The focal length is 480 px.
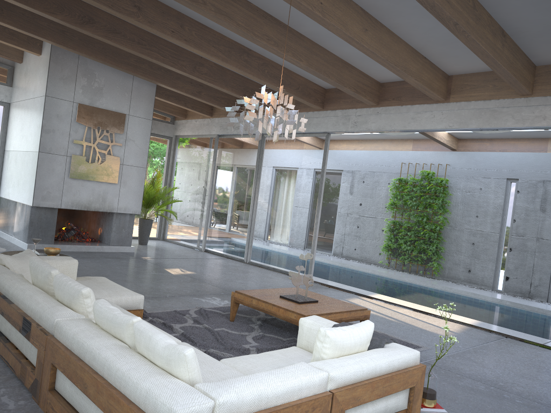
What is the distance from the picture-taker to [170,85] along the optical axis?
29.9ft

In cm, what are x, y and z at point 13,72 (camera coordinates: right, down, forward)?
(-532, -272, 969)

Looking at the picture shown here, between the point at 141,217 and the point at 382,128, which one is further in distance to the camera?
the point at 141,217

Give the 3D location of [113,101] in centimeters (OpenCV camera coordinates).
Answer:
(-305, -198, 901)

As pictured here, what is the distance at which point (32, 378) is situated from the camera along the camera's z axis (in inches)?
116

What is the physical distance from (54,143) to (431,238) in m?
8.38

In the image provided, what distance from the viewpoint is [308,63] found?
6606 mm

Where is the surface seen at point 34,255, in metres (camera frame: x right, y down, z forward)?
(-2.35, 0.47, 4.65)

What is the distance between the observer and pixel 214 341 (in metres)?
4.45

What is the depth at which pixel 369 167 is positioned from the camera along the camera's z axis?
1304 centimetres

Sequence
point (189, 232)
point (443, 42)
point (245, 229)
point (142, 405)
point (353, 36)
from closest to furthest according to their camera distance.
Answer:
point (142, 405) < point (353, 36) < point (443, 42) < point (245, 229) < point (189, 232)

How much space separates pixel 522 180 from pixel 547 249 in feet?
4.96

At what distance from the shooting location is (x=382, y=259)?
12.5 meters

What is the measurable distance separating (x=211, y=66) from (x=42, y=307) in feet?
20.0

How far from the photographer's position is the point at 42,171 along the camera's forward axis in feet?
27.1

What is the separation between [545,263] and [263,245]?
575cm

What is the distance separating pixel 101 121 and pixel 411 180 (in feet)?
23.8

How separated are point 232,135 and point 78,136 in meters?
3.39

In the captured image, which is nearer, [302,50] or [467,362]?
[467,362]

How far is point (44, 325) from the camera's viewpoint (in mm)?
2957

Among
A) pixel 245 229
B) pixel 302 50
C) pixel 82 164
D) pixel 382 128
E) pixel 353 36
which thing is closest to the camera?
pixel 353 36

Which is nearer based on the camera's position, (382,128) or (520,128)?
(520,128)

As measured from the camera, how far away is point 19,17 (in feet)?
23.8
